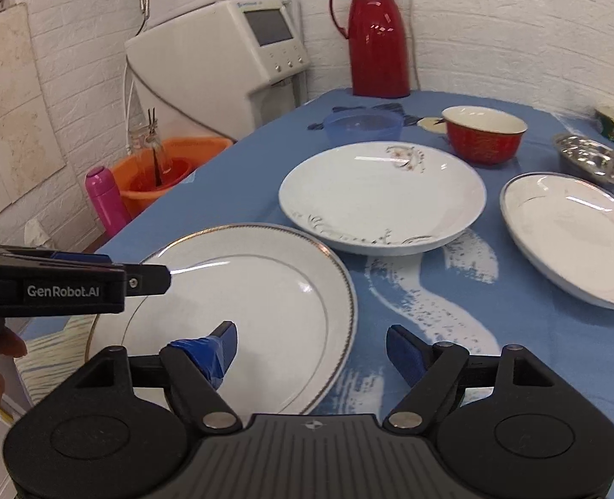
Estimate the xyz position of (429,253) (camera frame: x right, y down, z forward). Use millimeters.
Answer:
(94, 3, 232)

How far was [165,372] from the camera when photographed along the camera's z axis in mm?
78

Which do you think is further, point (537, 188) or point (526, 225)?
point (537, 188)

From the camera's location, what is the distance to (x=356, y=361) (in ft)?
0.563

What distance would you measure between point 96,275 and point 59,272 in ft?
0.059

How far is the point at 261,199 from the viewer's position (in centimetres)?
32.8

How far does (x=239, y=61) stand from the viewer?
587 mm

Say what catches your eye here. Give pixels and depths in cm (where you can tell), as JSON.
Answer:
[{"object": "patterned deep plate", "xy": [379, 194], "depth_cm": 29.7}, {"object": "blue-rimmed plate", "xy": [579, 237], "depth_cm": 20.6}, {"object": "blue plastic bowl", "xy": [362, 126]}, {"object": "steel bowl", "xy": [601, 164]}, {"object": "red bowl", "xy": [484, 139], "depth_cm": 29.3}]

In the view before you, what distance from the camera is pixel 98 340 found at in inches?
5.84

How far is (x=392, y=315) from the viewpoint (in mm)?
194

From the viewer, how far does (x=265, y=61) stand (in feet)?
1.931

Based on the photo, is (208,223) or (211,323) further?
(208,223)

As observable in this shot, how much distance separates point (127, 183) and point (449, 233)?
31.50 inches

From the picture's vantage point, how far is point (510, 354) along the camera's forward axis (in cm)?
7.8

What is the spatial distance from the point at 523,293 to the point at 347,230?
0.148m

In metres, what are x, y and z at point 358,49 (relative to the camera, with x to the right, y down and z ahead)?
(0.108, -0.436, 0.586)

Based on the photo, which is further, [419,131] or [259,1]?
[259,1]

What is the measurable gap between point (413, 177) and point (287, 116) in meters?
0.361
